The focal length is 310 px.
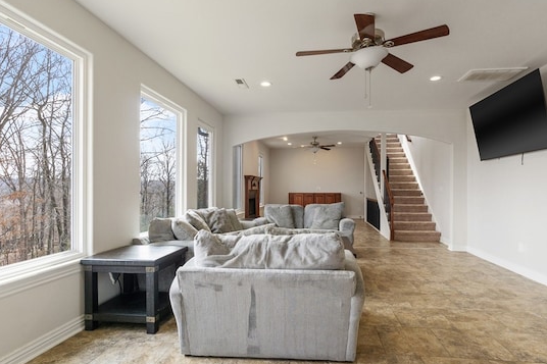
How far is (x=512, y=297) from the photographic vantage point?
3.38 metres

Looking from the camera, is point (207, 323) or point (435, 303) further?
point (435, 303)

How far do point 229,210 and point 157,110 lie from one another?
72.5 inches

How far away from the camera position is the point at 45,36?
2.37m

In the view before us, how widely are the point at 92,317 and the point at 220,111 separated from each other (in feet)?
14.2

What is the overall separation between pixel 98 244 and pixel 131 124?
125 centimetres

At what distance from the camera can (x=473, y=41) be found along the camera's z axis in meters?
3.00

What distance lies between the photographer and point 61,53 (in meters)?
2.57

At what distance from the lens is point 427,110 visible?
18.8 ft

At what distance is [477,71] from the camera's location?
3.76 m

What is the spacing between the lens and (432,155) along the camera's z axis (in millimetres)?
6935

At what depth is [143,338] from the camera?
2.57 metres

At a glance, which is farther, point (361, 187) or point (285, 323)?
point (361, 187)

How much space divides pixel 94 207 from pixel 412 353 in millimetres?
2852

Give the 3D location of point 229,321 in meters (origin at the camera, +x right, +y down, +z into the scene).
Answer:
(-0.30, 0.94, 2.12)

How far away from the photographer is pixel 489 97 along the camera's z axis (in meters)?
4.40

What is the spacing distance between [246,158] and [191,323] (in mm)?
6261

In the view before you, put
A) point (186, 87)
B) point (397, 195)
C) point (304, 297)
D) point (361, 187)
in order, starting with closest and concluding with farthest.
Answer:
point (304, 297), point (186, 87), point (397, 195), point (361, 187)

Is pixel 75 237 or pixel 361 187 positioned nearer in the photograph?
pixel 75 237

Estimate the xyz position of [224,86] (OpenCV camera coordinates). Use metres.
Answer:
(-0.73, -1.45, 4.59)

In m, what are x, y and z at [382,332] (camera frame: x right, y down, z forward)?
(0.91, 1.26, 2.56)

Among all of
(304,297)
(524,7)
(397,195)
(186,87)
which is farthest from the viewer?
(397,195)

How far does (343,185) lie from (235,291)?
391 inches
